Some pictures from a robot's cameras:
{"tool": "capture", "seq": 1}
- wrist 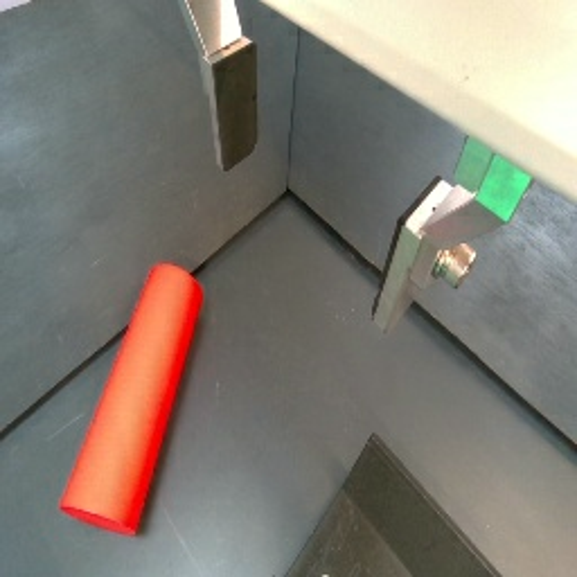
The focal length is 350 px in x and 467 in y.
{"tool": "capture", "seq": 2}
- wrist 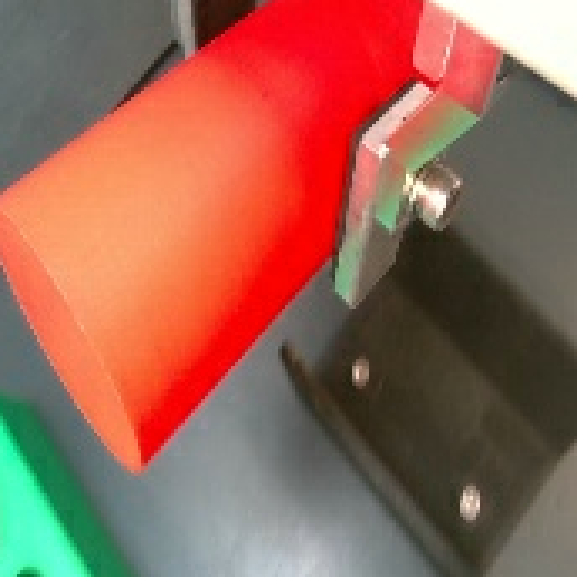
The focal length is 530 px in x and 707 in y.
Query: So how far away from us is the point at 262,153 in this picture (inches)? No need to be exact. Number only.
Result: 5
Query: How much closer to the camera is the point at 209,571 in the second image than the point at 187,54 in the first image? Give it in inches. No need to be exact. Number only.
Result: 2
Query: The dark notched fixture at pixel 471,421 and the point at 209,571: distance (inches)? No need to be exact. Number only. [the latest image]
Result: 6
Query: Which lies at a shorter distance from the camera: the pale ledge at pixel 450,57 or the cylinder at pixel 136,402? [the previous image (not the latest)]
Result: pale ledge
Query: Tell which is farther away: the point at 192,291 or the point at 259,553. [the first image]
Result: point at 192,291
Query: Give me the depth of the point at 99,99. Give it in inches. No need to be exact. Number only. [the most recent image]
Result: 15
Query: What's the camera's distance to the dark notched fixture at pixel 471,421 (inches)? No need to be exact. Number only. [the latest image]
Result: 11
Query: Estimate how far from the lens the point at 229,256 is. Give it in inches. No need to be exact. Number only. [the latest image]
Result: 4
